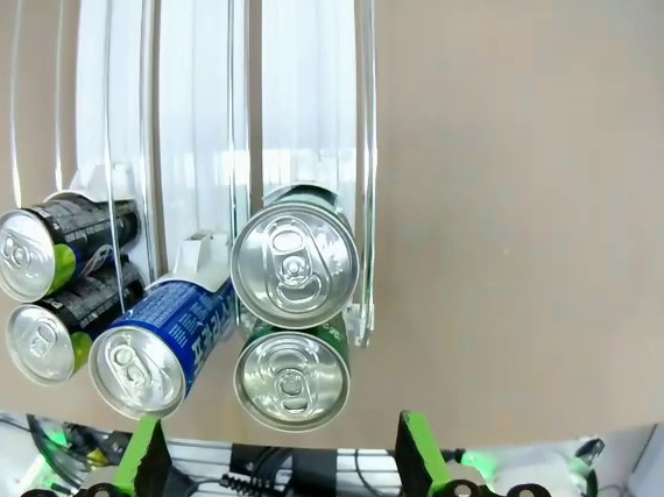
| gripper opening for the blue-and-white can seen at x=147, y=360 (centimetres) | 4.5 |
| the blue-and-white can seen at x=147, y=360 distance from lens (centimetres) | 18.7 |
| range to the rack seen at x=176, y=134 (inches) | 11.2 |
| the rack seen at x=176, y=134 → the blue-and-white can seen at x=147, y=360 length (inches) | 6.9 |
